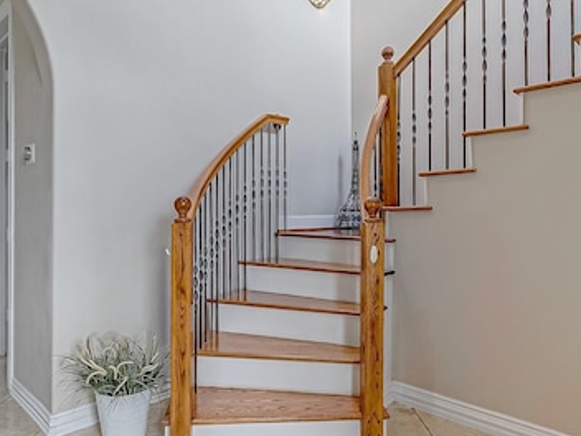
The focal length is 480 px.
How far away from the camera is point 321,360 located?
247 cm

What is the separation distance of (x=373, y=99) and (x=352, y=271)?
1.96m

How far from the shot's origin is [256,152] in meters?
3.46

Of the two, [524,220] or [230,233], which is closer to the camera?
[524,220]

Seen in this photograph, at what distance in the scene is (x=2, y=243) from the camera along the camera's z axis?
3.47 m

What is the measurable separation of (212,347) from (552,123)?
2.01m

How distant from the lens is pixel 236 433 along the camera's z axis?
2.22 metres

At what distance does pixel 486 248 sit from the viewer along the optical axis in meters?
2.64

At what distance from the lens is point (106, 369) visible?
2.30 metres

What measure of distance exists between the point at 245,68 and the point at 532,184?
6.36 ft

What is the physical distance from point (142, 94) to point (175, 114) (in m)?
0.25

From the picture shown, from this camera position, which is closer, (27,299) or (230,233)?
(27,299)

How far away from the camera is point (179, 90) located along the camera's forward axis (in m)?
2.89

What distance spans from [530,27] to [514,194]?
1672 mm

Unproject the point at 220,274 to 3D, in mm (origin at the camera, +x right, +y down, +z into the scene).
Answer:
(-462, 365, 3075)

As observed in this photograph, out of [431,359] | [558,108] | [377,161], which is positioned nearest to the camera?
[558,108]

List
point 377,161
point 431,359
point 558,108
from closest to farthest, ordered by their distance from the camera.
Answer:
point 558,108 → point 431,359 → point 377,161

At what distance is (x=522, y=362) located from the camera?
2.55m

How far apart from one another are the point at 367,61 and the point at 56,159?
9.71 feet

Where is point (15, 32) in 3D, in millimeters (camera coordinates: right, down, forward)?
(-1735, -1171, 2832)

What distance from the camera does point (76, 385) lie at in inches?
95.3

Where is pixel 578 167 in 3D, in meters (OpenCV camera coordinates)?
(1.28, -0.23, 2.36)

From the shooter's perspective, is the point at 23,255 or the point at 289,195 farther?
the point at 289,195
